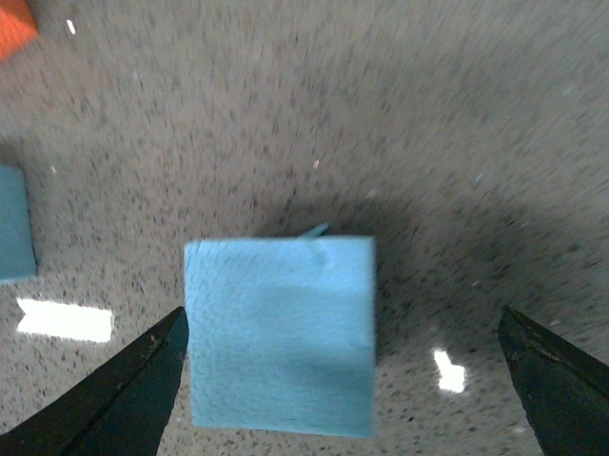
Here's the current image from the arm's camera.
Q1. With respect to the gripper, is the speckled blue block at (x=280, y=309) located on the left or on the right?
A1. left

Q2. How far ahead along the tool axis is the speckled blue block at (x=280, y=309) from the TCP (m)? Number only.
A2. 0.009

